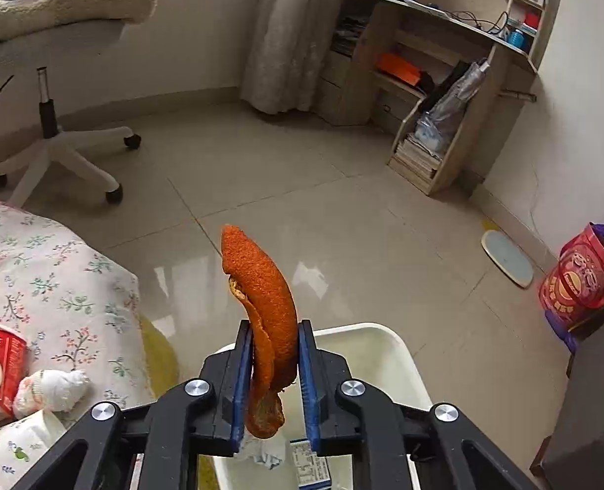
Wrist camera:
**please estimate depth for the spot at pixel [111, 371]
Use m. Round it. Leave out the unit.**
0.22

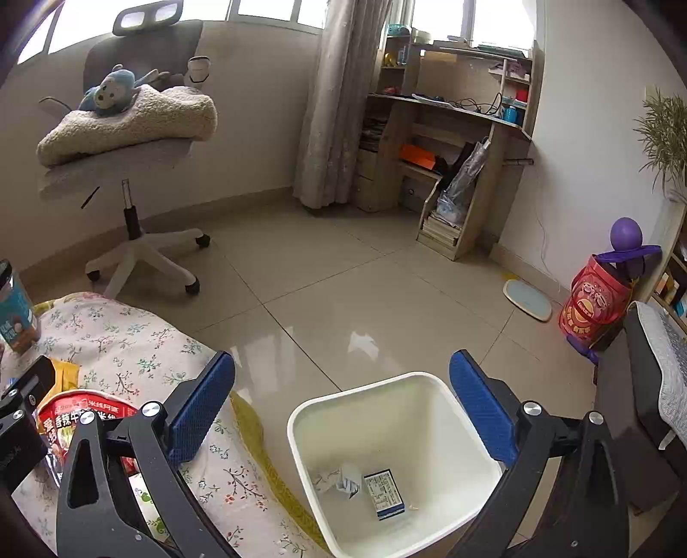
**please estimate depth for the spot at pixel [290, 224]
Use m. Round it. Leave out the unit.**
1.27

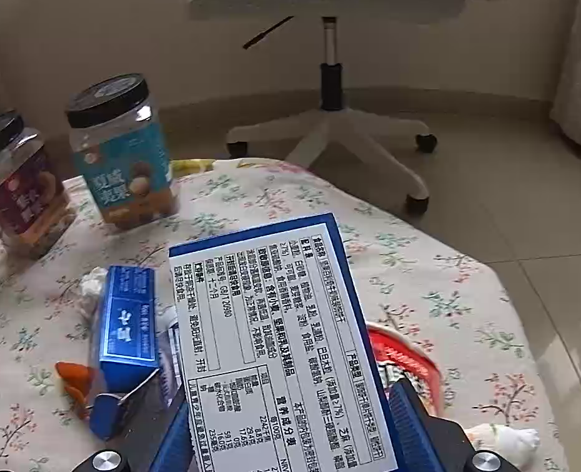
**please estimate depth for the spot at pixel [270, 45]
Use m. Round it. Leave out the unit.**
1.12

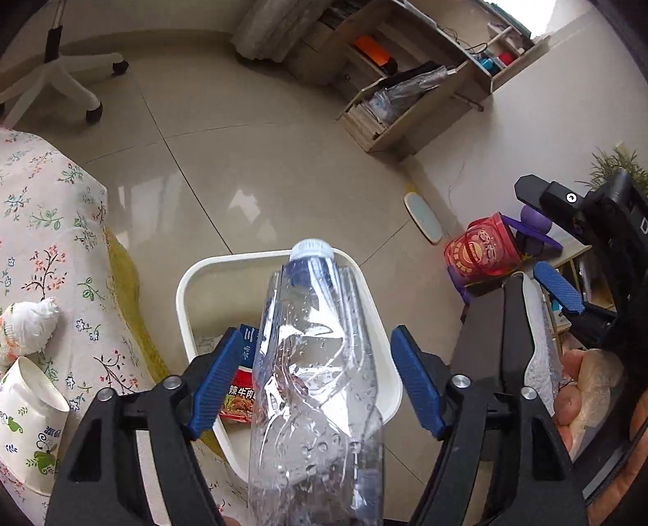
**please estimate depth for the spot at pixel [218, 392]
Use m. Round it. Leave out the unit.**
0.08

